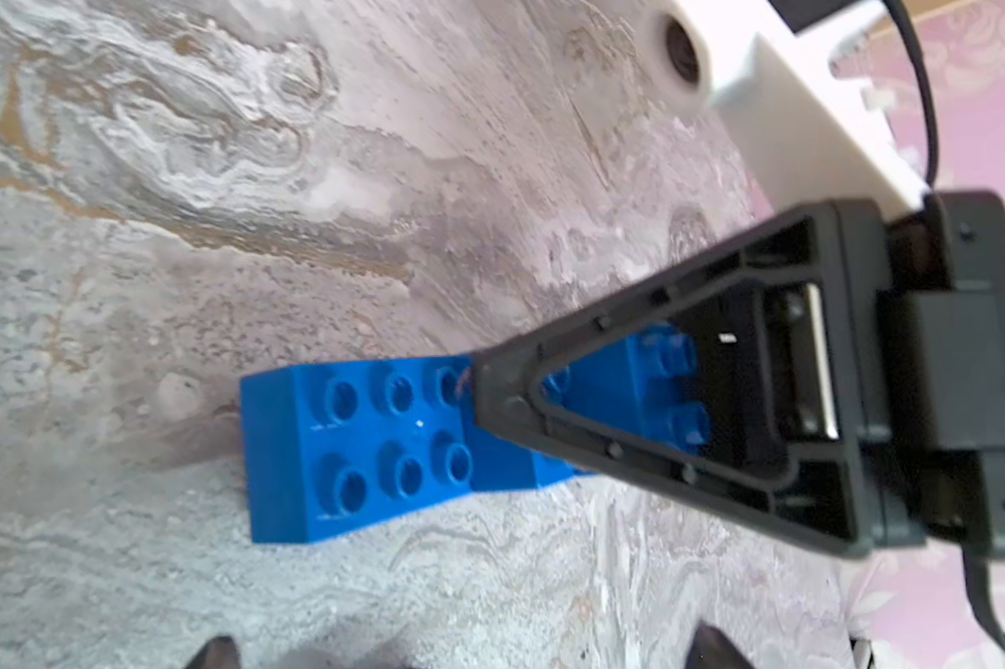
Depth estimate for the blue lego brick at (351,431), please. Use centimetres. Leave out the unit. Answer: 13.9
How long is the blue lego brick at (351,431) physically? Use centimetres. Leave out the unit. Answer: 4.7
